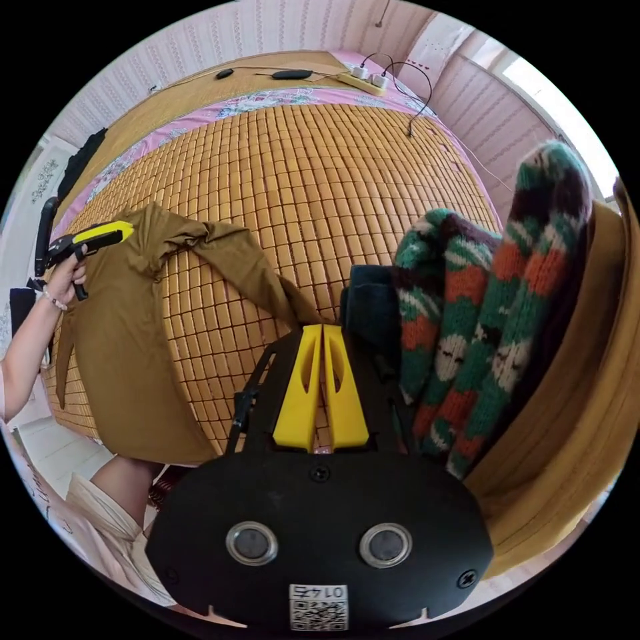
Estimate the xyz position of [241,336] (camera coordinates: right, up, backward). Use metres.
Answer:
(-0.116, -0.013, -0.254)

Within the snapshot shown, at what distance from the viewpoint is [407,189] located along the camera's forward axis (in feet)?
0.899

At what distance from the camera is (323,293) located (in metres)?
0.262

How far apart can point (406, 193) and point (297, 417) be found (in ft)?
1.280

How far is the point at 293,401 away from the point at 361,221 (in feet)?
0.943

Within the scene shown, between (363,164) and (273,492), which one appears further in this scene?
(363,164)

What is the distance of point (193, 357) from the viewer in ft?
0.814

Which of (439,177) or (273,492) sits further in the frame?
(439,177)

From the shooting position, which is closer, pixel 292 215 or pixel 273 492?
pixel 273 492

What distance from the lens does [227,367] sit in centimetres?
25.2

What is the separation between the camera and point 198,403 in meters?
0.249

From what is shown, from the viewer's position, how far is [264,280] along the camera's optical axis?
250mm

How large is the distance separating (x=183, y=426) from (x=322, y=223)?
16.20 inches

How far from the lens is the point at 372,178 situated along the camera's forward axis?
0.268 meters

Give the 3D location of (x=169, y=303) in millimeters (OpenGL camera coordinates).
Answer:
(-249, 39, -244)

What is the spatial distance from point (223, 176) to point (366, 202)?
0.267 meters

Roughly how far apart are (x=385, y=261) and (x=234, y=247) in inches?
9.19

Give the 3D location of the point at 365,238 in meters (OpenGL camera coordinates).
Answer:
(0.069, 0.138, -0.266)

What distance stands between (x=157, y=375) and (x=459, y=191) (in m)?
0.721

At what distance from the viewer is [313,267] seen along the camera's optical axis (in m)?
0.261

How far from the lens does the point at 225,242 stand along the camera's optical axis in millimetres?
252
